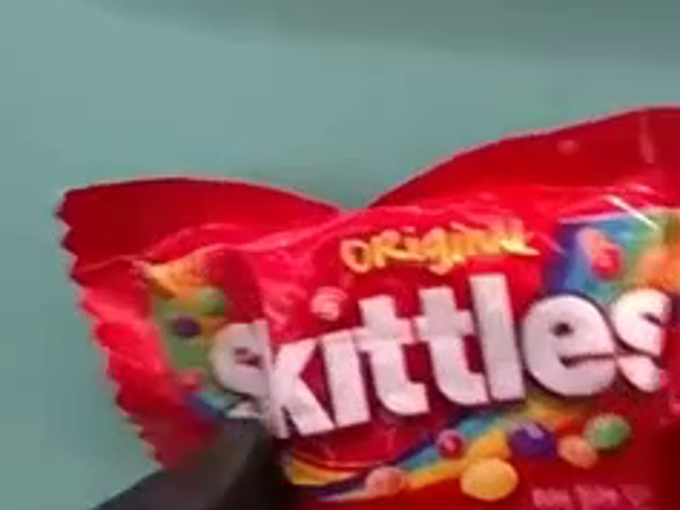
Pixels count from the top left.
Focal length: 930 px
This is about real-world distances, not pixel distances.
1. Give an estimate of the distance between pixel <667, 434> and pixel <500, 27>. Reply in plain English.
~50 mm
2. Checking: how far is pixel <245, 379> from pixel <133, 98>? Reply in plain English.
Roughly 41 mm.
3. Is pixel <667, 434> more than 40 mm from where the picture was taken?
Yes.
